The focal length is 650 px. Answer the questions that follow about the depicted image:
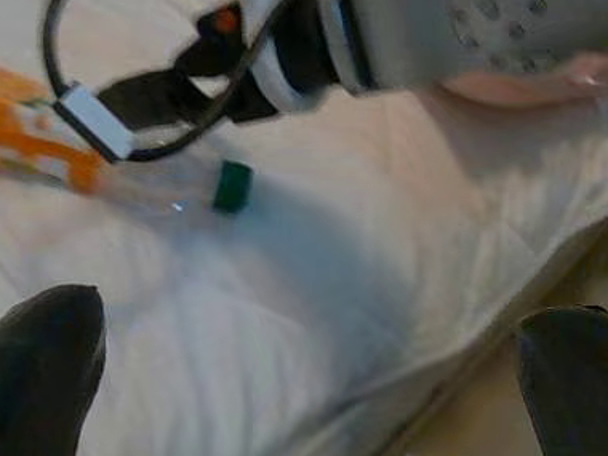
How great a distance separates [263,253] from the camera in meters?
0.372

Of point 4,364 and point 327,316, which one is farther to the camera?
point 327,316

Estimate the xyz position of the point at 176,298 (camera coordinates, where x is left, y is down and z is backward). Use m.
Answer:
(0.065, 0.036, -0.331)

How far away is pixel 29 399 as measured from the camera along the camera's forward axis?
69 mm

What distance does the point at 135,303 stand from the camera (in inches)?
12.54

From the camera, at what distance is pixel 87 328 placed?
0.092 metres

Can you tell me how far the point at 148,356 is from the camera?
307mm

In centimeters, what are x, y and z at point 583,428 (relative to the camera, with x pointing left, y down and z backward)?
(-3.6, 2.6, -8.7)

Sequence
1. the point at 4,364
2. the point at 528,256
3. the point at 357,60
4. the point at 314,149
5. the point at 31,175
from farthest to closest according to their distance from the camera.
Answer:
the point at 528,256
the point at 314,149
the point at 31,175
the point at 357,60
the point at 4,364

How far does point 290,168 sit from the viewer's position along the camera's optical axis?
41.3cm

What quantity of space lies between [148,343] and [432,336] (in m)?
0.212

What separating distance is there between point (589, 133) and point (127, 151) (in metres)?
0.471

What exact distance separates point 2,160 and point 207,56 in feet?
0.406

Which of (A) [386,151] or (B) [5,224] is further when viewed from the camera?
(A) [386,151]

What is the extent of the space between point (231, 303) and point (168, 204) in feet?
0.215

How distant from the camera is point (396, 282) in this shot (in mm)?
418

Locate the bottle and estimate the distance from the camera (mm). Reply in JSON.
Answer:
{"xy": [47, 146], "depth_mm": 341}

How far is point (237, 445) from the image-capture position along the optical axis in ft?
1.050
